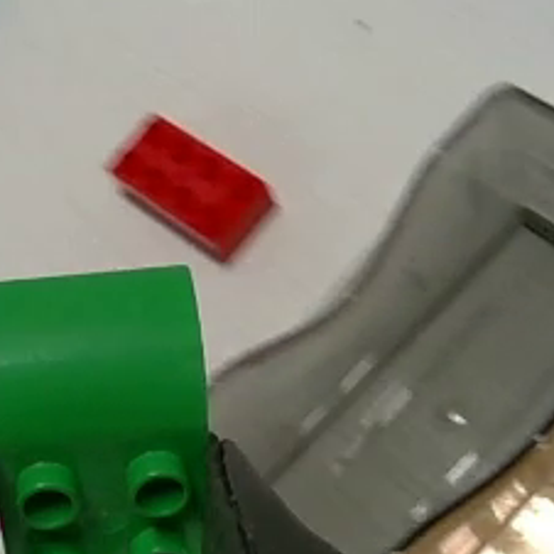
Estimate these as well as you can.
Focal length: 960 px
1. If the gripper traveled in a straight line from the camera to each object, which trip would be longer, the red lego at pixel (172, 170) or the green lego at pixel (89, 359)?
the red lego
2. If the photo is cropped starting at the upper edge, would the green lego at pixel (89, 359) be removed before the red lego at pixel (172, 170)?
no
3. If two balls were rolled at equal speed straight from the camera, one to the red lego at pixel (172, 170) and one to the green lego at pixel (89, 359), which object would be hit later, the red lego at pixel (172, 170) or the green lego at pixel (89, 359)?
the red lego
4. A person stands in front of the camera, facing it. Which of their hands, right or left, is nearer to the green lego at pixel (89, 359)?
right
